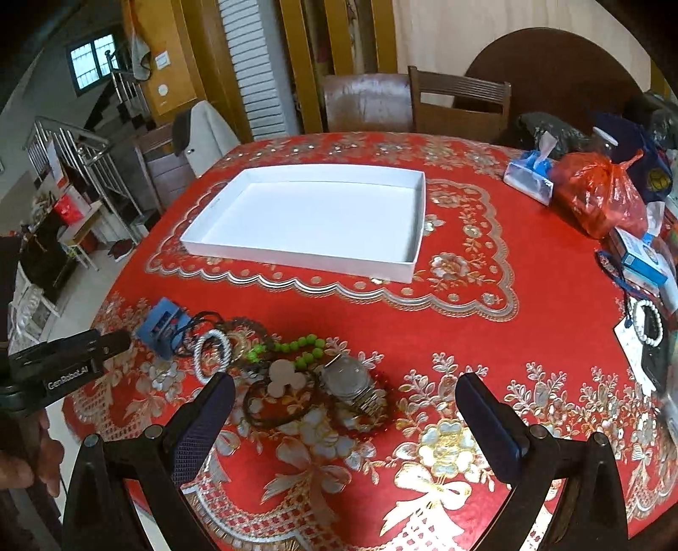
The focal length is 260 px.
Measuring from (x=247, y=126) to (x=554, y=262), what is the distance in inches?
51.47

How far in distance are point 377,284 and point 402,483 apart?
0.20 meters

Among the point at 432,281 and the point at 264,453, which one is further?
the point at 432,281

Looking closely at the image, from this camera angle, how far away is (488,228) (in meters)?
0.33

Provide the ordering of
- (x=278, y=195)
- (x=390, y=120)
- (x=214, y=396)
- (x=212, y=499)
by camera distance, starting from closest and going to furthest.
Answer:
(x=214, y=396) < (x=212, y=499) < (x=278, y=195) < (x=390, y=120)

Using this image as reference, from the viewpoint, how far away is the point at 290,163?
0.50m

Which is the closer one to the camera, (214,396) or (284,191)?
(214,396)

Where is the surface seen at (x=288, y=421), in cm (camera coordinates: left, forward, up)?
(4.7, 21.1, -10.7)

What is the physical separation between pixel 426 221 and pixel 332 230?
0.13 m

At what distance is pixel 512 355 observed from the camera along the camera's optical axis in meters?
0.22

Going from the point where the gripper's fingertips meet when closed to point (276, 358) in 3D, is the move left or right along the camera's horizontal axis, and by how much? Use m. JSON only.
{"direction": "left", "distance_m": 0.065}

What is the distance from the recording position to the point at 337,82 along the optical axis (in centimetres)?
75.4

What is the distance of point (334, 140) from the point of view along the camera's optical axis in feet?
1.81

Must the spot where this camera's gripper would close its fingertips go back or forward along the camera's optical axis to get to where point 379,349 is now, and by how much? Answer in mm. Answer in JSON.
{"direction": "forward", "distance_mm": 114}

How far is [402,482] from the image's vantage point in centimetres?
17.1

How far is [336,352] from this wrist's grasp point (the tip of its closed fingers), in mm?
118

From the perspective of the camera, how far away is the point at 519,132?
57.9 cm

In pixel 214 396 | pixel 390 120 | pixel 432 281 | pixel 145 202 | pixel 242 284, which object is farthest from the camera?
pixel 145 202

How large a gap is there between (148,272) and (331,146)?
46.7 cm

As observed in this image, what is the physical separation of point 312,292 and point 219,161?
0.57m

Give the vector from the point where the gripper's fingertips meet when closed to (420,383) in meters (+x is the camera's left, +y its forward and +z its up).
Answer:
(-0.070, 0.090, -0.038)

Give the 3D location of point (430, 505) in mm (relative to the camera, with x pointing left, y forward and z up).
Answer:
(-72, 155, -166)

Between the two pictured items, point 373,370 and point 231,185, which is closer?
point 373,370

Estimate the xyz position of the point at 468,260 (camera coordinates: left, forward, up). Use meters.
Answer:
(-0.156, 0.295, 0.051)

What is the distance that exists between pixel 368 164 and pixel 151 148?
97.9 centimetres

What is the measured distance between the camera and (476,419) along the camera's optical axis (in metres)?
0.09

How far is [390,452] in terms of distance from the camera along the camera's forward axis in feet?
0.61
